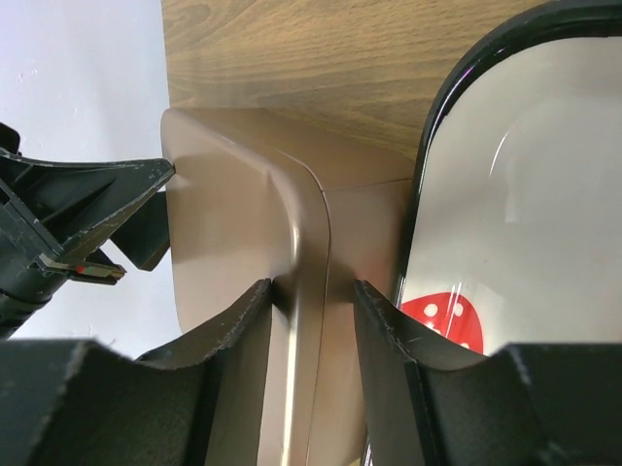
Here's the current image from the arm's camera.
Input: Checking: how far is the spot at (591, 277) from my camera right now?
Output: 0.111 m.
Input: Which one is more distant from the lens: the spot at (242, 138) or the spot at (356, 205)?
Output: The spot at (242, 138).
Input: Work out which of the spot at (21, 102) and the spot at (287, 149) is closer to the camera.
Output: The spot at (287, 149).
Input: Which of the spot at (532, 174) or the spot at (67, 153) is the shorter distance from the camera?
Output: The spot at (532, 174).
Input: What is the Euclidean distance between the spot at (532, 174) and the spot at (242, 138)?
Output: 0.118 m.
